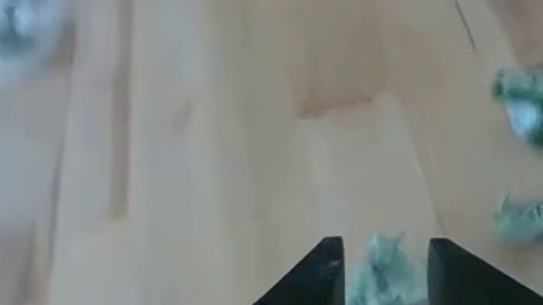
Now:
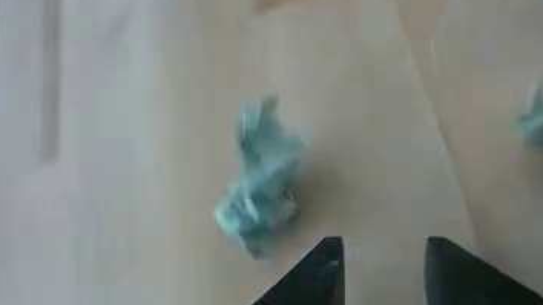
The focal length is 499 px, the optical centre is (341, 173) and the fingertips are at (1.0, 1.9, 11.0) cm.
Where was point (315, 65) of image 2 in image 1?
[345, 164]
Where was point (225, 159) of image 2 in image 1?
[272, 231]
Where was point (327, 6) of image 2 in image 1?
[356, 122]
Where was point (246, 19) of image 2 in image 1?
[291, 119]
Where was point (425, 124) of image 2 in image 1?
[426, 211]
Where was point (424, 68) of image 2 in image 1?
[427, 172]
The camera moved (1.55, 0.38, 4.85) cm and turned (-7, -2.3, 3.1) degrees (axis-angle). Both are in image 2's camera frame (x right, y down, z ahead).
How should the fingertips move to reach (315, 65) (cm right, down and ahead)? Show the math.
Match in image 1: (345, 164)
Lens distortion: small
Without the rotation = (345, 164) rotated by (7, 2.3, -3.1) degrees = (363, 102)
Shift in x = 363 - 315 = 48 px
Pixels from centre = 363 - 341 = 22 px
Depth = (focal length * move right - pixels from centre * move ahead) / shift = (499 * 1.55 - 22 * 4.85) / 48 = (773.45 - 106.7) / 48 = 666.75 / 48 = 13.9 cm
Right of the camera = (x - centre x) * depth / focal length = (315 - 341) * 13.9 / 499 = -0.7 cm
Down from the camera = (y - centre y) * depth / focal length = (65 - 173) * 13.9 / 499 = -3.0 cm
Offset = (right, down, depth) - fingertips = (-0.7, -3.0, 13.9) - (1.0, 1.9, 11.0) = (-1.7, -4.9, 2.9) cm
Between the fingers? no
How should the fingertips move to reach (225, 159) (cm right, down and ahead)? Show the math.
Match in image 1: (272, 231)
Lens distortion: small
Without the rotation = (272, 231) rotated by (7, 2.3, -3.1) degrees = (294, 173)
Shift in x = 294 - 225 = 69 px
Pixels from centre = 294 - 341 = -47 px
Depth = (focal length * move right - pixels from centre * move ahead) / shift = (499 * 1.55 - (-47) * 4.85) / 69 = (773.45 - (-227.95)) / 69 = 1001.4 / 69 = 14.5 cm
Right of the camera = (x - centre x) * depth / focal length = (225 - 341) * 14.5 / 499 = -3.4 cm
Down from the camera = (y - centre y) * depth / focal length = (159 - 173) * 14.5 / 499 = -0.4 cm
Offset = (right, down, depth) - fingertips = (-3.4, -0.4, 14.5) - (1.0, 1.9, 11.0) = (-4.4, -2.3, 3.5) cm
Between the fingers? no
